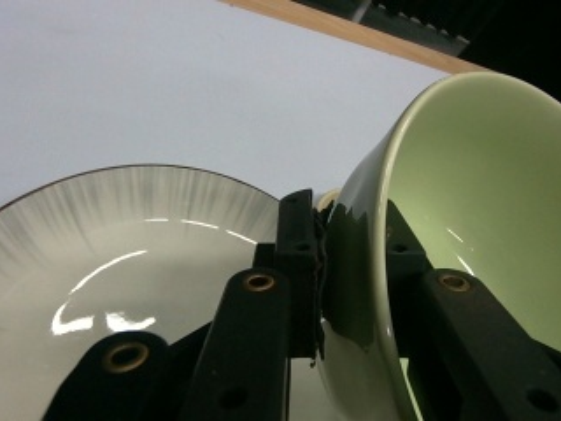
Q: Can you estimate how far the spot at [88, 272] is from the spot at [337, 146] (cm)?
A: 20.2 centimetres.
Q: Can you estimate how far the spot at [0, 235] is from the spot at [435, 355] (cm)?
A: 15.7 centimetres.
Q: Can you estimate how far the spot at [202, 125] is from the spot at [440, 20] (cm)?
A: 227.7 centimetres.
